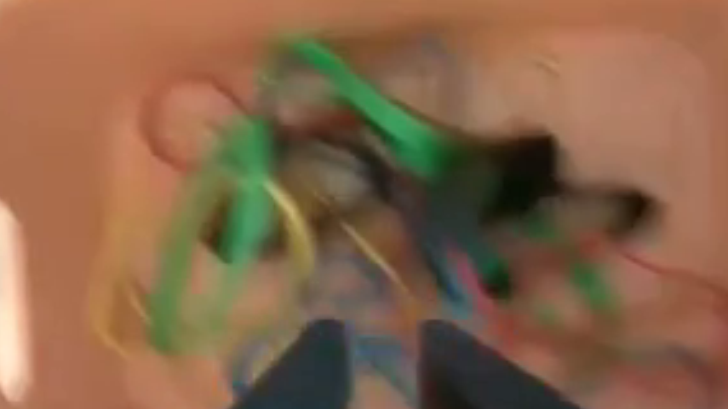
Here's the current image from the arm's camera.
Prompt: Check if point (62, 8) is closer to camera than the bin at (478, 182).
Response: yes

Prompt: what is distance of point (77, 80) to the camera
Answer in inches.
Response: Point (77, 80) sits about 8.4 inches away.

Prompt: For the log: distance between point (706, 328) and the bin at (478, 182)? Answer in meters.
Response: ~0.078 meters

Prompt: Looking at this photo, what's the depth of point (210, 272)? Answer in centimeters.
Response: Roughly 24.3 centimeters from the viewpoint.

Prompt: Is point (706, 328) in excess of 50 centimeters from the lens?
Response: no

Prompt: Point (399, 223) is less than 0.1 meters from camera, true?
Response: no

